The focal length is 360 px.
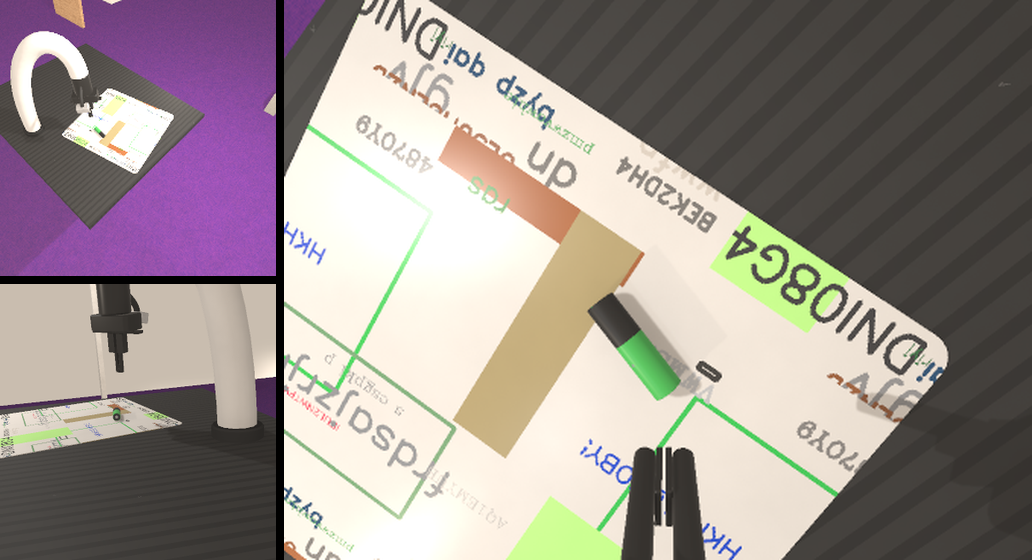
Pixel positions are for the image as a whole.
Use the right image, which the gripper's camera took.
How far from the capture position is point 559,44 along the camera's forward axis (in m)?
0.208

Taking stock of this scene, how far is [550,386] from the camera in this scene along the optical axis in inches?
8.87

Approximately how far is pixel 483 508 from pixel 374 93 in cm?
27.7

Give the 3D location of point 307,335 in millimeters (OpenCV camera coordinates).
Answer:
(-241, 38, 243)

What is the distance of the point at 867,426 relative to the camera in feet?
0.672

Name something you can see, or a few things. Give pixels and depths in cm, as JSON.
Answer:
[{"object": "battery", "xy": [634, 347], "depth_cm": 19.8}]

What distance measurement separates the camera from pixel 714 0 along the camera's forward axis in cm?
19.6

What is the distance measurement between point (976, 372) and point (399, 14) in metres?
0.390

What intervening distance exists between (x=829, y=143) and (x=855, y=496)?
20.3 cm

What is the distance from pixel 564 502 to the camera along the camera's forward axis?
231mm

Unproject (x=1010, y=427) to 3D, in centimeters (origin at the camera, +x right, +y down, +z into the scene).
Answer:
(19.2, 8.1, 19.7)

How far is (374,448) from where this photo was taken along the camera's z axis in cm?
24.5

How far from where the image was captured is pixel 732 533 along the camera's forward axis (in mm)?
220

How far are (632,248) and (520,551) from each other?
21.8 cm

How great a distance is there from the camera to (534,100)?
211mm
